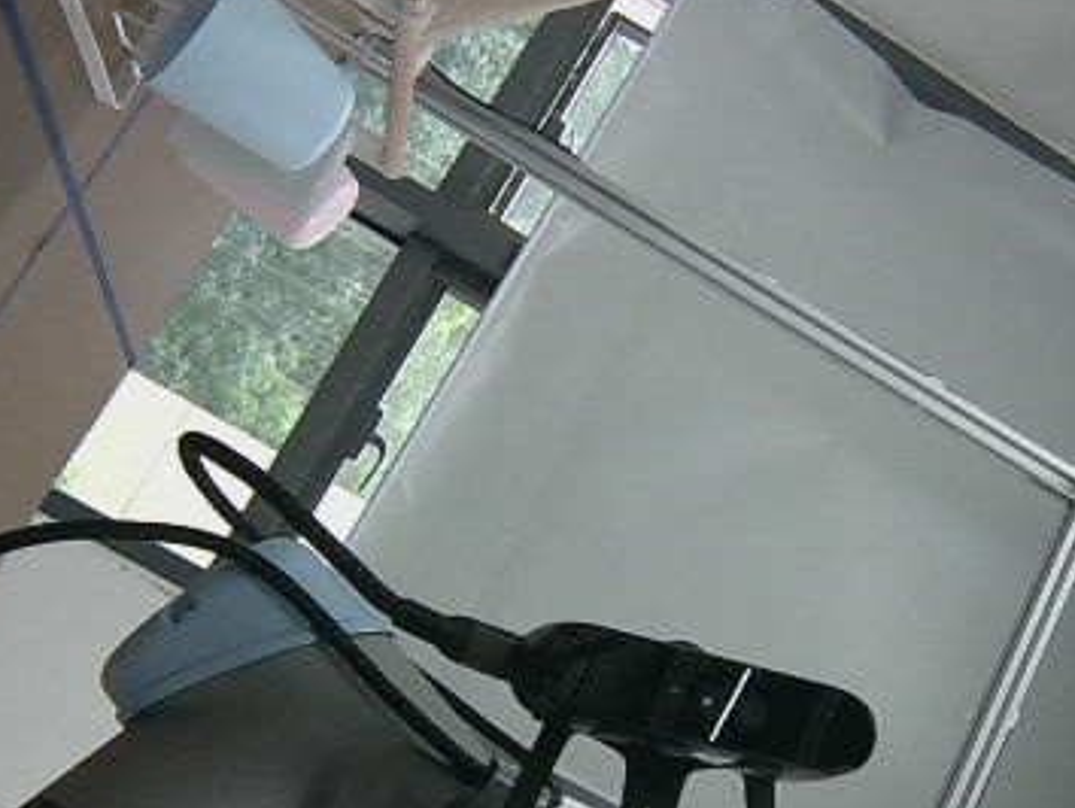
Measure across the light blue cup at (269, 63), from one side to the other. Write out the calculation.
Actual span ~ 6.5 cm
Edge pixels: (218, 130), (300, 24)
Span in pixels = sqrt((300 - 218)**2 + (130 - 24)**2) = 134 px
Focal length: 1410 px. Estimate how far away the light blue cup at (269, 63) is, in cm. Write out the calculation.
Distance = focal length * actual span / span in pixels = 1410 * 6.5 / 134 = 68.4 cm
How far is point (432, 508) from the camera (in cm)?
262.7
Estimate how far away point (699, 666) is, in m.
0.352
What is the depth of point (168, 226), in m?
1.158
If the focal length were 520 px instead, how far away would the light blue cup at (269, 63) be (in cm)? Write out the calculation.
Distance = focal length * actual span / span in pixels = 520 * 6.5 / 134 = 25.2 cm
